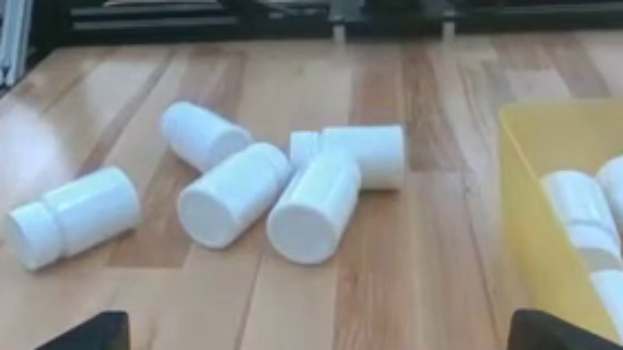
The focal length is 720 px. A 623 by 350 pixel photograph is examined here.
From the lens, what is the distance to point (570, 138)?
0.414 m

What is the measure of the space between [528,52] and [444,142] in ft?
0.682

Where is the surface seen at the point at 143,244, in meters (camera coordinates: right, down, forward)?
(-0.101, 0.042, 0.421)

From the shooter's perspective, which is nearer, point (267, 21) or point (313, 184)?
point (313, 184)

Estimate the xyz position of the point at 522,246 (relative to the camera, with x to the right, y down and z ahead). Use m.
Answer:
(0.108, 0.038, 0.381)

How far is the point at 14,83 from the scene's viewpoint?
0.672m

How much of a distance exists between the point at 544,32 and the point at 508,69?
0.365ft

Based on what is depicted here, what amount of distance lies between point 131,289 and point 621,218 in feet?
0.854

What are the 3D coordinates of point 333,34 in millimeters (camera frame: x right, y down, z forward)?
(21, -144, 753)

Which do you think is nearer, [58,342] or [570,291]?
[58,342]

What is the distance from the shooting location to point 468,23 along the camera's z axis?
74.3 cm

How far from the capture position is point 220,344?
343 mm

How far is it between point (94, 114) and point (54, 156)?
81 mm

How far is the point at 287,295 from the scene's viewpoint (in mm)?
375

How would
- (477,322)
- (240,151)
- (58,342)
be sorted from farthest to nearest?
(240,151) > (477,322) > (58,342)

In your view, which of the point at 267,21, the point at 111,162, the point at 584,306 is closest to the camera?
the point at 584,306

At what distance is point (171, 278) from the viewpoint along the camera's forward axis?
39.1 cm

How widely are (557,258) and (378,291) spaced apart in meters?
0.094

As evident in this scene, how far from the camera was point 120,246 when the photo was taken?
0.419m

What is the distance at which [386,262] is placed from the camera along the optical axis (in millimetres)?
399

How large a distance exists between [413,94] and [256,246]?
0.247 meters

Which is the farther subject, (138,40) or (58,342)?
(138,40)

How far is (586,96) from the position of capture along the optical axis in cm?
59.0
